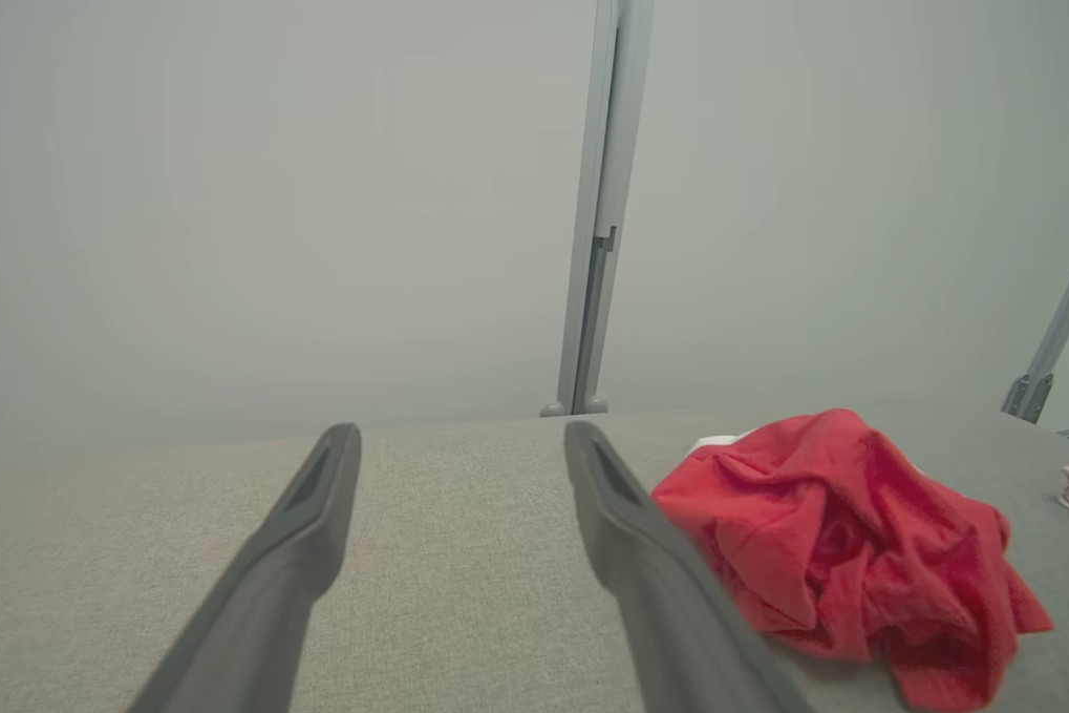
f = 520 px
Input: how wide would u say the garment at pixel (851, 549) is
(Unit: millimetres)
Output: About 94 mm
